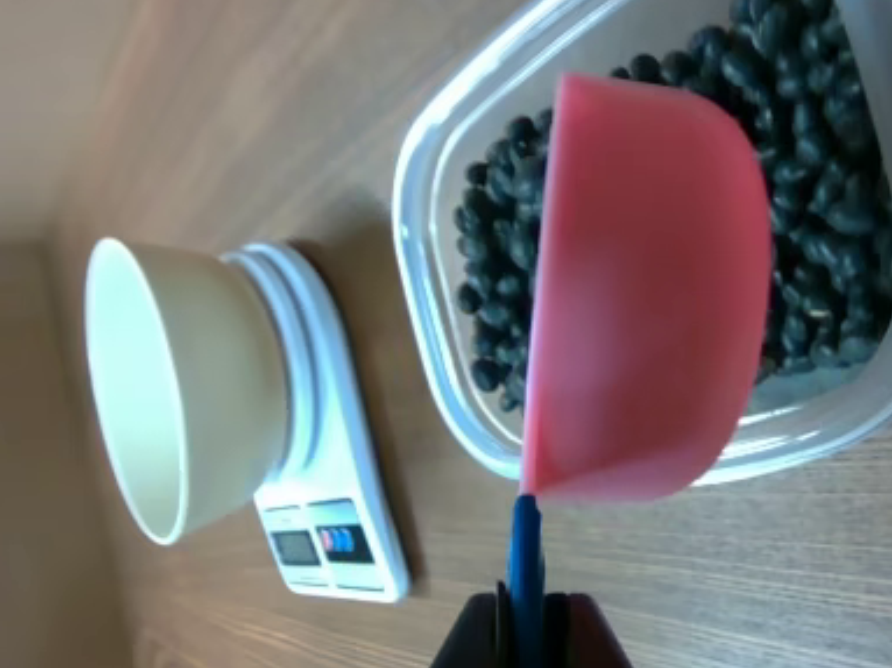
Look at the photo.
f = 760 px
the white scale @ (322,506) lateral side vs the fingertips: left
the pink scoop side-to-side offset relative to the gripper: right by 1.6 cm
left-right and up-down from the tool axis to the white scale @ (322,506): left by 12.6 cm, down by 19.1 cm
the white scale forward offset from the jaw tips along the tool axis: 29.0 cm
